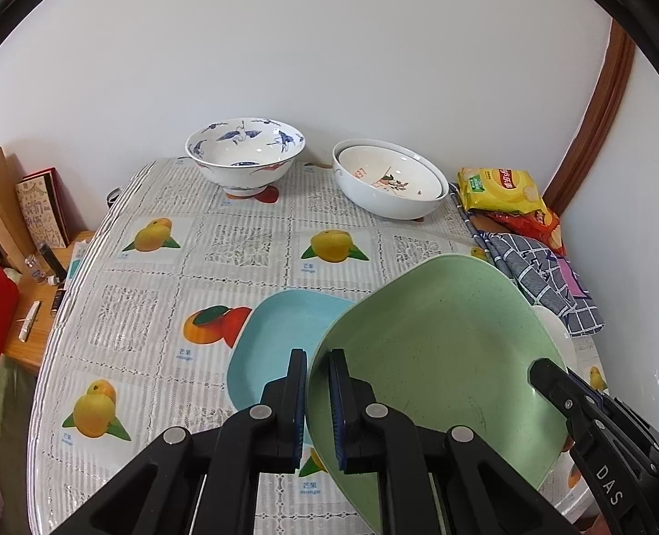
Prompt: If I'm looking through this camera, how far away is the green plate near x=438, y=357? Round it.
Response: approx. 0.15 meters

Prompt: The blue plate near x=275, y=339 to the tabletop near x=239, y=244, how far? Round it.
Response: approx. 0.14 meters

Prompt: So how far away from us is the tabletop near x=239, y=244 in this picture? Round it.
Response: approx. 0.35 meters

